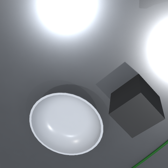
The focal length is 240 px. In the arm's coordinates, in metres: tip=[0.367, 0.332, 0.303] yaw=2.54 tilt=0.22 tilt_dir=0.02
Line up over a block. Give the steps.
Block: pixel (135, 106)
Spot straight below the gripper: (116, 32)
Offset right in the picture ≈ 0.028 m
Offset up in the picture ≈ -0.069 m
Picture right, in the arm's axes = (cos(yaw), sin(yaw)) = (cos(2.54), sin(2.54)) = (-0.824, 0.566)
Picture up, in the arm's axes = (-sin(yaw), cos(yaw)) = (-0.566, -0.824)
Move = offset right × picture right + offset up × picture up = 0.028 × (-0.824, 0.566) + (-0.069) × (-0.566, -0.824) = (0.016, 0.073) m
Target = tip + move = (0.367, 0.332) + (0.016, 0.073) = (0.383, 0.405) m
Distance to move = √(0.016² + 0.073²) = 0.075 m
Lined up already (within 0.02 m)? 0.075 ≥ 0.02, so no
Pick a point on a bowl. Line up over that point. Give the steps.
Bowl: pixel (66, 123)
Spot straight below the gripper: (116, 32)
Offset right in the picture ≈ -0.063 m
Offset up in the picture ≈ -0.138 m
Picture right, in the arm's axes = (cos(yaw), sin(yaw)) = (cos(2.54), sin(2.54)) = (-0.824, 0.566)
Picture up, in the arm's axes = (-sin(yaw), cos(yaw)) = (-0.566, -0.824)
Move = offset right × picture right + offset up × picture up = -0.063 × (-0.824, 0.566) + (-0.138) × (-0.566, -0.824) = (0.130, 0.078) m
Target = tip + move = (0.367, 0.332) + (0.130, 0.078) = (0.497, 0.410) m
Distance to move = √(0.130² + 0.078²) = 0.152 m
Lined up already (within 0.02 m)? 0.152 ≥ 0.02, so no
